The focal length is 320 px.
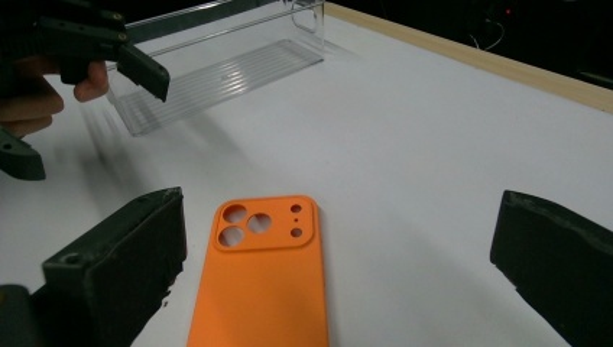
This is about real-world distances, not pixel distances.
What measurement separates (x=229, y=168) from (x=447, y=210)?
180 mm

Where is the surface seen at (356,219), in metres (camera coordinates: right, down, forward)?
(0.036, 0.033, 0.228)

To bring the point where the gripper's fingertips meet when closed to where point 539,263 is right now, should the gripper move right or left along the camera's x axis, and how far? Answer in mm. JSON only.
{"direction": "right", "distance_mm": 48}

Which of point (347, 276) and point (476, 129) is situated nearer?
point (347, 276)

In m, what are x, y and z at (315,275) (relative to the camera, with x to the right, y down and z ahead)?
(0.006, 0.061, 0.187)

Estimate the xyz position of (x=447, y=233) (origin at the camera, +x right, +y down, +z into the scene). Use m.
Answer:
(0.096, 0.041, 0.214)

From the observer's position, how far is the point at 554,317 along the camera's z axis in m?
0.07

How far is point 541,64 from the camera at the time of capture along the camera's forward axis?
1266mm

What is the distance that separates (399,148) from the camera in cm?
27.9

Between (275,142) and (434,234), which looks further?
(275,142)

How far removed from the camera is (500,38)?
1.41 meters

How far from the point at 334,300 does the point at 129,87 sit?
0.877ft

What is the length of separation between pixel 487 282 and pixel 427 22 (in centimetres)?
144.3

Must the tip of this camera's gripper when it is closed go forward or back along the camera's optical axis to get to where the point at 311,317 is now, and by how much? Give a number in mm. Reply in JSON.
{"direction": "forward", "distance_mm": 58}

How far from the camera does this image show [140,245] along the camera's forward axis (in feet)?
0.20

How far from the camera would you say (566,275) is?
7.1 cm

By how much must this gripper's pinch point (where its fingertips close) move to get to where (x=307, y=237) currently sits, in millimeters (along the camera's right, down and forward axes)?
(-8, 35, 90)

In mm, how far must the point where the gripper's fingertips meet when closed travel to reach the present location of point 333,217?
121

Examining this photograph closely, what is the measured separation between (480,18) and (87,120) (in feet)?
5.19

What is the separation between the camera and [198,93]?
351 mm

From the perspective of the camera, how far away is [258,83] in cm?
38.1

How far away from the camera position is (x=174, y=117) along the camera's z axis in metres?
0.34

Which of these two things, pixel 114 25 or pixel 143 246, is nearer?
pixel 143 246

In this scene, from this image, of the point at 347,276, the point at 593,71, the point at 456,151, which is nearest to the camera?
the point at 347,276

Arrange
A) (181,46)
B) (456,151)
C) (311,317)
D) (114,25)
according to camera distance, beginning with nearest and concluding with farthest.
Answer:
(311,317)
(114,25)
(456,151)
(181,46)

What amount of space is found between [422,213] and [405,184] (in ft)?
0.10

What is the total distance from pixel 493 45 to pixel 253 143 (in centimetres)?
154.4
